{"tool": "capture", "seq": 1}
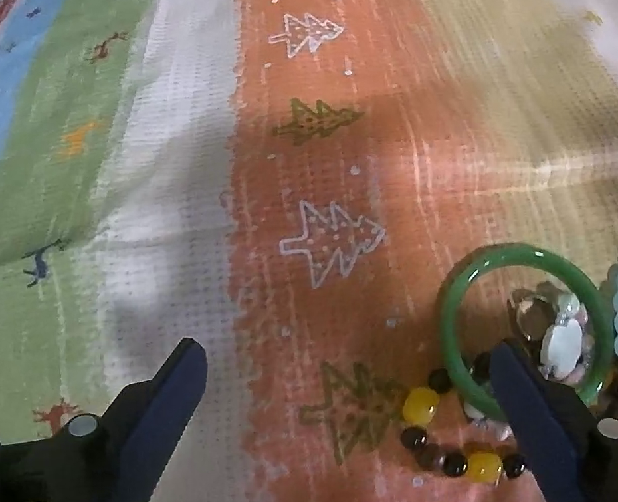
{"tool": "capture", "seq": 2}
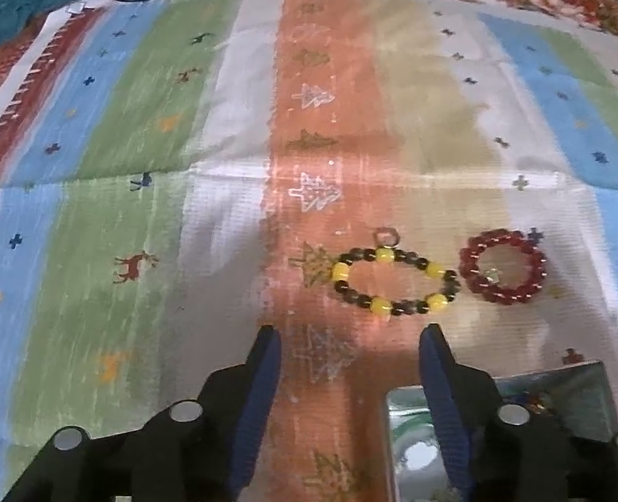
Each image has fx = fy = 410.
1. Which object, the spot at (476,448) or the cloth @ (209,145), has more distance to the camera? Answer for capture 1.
cloth @ (209,145)
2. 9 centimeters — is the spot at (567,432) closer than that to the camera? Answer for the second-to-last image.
Yep.
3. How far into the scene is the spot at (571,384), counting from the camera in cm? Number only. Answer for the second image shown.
20.9
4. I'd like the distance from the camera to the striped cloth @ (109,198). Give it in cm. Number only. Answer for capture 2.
31.8
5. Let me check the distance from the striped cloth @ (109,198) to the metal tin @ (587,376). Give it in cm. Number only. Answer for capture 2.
37.8
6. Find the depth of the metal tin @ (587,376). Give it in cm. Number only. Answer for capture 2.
19.7
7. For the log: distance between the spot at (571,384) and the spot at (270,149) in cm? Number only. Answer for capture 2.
30.2
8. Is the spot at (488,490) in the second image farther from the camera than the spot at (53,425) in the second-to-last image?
Nope.
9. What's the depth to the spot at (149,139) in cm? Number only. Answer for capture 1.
19.8
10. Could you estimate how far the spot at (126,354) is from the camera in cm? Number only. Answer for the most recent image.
24.9
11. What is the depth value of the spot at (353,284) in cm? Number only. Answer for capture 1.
15.9
